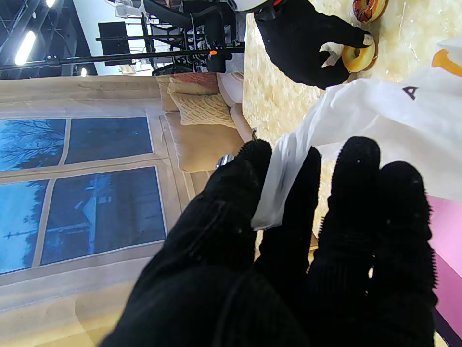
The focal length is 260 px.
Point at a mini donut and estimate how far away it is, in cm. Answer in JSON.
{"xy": [357, 63], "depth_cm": 35.7}
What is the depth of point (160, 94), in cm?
98.9
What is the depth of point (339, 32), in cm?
31.5
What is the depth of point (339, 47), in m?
0.376
